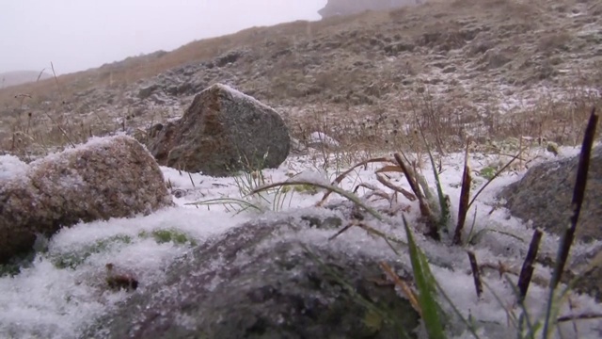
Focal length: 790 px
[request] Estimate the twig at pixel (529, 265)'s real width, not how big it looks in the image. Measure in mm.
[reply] 6 mm
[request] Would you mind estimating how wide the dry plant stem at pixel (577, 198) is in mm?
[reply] 6 mm
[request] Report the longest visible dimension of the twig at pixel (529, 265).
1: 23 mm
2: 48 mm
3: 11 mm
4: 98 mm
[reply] 2
